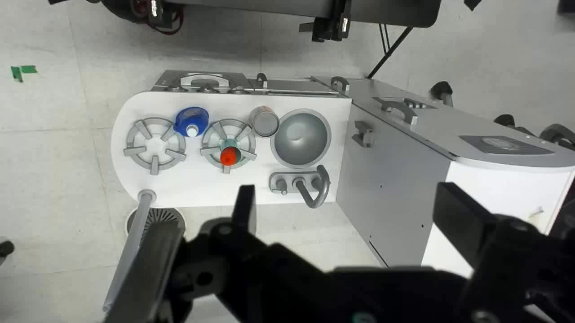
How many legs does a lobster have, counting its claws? Ten legs.
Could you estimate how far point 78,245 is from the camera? ~1310 millimeters.
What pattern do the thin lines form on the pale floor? The thin lines form a grid of tiles.
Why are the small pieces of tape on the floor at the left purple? They are green, not purple.
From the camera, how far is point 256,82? ~954 millimeters.
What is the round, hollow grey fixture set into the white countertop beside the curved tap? It is a sink basin.
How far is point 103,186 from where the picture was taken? ~1241 millimeters.
